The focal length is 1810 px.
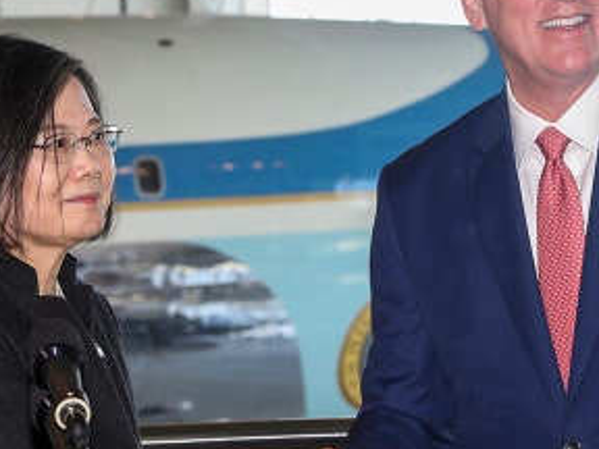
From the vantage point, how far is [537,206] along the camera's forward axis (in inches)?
108

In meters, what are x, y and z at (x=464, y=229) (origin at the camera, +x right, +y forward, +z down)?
(0.26, 2.79, 0.01)

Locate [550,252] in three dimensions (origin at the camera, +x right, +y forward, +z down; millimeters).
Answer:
(374, 2695, 42)

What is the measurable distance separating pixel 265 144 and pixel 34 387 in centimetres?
696

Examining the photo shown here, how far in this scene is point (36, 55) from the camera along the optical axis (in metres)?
2.53

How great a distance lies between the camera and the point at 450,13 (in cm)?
1667

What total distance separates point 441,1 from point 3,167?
14184 mm

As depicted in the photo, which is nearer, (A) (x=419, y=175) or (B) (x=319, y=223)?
(A) (x=419, y=175)

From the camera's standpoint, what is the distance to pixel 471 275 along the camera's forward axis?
2757 mm

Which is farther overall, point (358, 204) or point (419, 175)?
point (358, 204)

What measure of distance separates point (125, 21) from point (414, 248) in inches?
264

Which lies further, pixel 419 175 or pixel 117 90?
pixel 117 90

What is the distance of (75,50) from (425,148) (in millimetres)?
6373

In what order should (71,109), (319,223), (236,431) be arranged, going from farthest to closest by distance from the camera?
(319,223) → (236,431) → (71,109)

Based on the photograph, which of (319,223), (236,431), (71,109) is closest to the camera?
(71,109)

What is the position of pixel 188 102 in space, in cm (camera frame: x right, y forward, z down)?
(-55, 890, -60)

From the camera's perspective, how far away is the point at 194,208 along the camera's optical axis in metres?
8.78

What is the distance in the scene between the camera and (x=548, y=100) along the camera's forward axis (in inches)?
109

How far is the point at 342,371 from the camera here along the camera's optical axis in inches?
350

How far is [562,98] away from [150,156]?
6.13 m

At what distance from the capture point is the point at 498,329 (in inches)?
106

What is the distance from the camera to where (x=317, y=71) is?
30.2 feet

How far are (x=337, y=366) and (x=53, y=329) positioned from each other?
696cm
